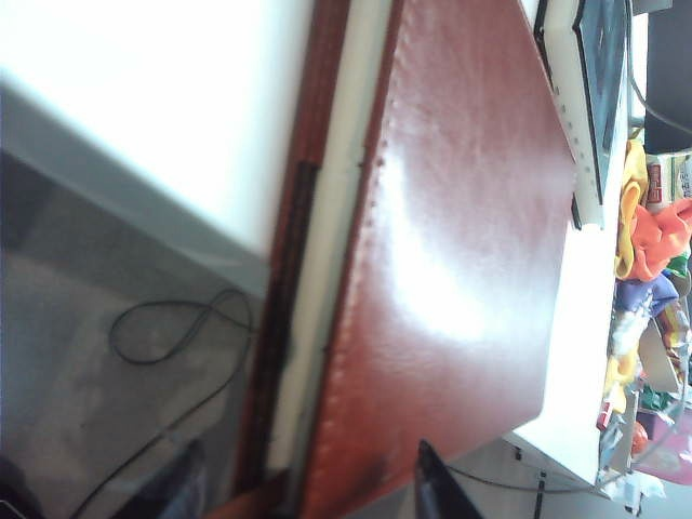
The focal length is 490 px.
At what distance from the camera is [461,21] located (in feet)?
0.387

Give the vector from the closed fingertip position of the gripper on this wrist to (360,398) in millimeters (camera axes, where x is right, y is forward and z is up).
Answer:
(10, 2, 11)

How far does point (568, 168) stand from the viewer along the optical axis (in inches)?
9.83

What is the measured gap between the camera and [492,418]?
17.8cm

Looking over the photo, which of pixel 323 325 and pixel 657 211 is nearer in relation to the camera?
pixel 323 325

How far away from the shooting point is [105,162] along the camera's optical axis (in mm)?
69

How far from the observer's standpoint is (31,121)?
6.2 centimetres

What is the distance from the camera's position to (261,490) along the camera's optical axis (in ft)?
0.292

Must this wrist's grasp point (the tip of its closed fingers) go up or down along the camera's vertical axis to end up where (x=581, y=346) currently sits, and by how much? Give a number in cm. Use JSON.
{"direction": "down", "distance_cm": 6.1}

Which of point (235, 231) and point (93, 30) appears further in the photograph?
point (235, 231)

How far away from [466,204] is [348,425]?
6.9 cm

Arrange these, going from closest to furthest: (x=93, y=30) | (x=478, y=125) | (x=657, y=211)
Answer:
(x=93, y=30)
(x=478, y=125)
(x=657, y=211)

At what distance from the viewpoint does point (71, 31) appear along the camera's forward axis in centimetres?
6.3

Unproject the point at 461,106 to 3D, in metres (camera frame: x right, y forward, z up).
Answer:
(0.026, 0.123, 0.039)

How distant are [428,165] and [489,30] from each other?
0.051m

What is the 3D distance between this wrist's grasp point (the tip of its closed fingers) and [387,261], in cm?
4.1

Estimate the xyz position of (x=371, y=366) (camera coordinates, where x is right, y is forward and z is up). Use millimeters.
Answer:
(3, 99, -21)

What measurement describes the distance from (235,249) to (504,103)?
102 millimetres

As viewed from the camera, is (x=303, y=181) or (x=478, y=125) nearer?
(x=303, y=181)

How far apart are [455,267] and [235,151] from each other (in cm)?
6.8

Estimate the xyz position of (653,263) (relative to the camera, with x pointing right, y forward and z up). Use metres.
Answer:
(0.563, 0.932, -0.004)

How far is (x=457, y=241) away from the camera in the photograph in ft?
0.430

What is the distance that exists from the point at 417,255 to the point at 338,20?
0.053 m

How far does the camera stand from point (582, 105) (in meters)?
0.300

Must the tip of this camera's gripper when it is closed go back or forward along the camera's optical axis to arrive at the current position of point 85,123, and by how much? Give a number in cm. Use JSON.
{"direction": "back", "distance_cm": 2.9}

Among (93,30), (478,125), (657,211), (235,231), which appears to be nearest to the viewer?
(93,30)
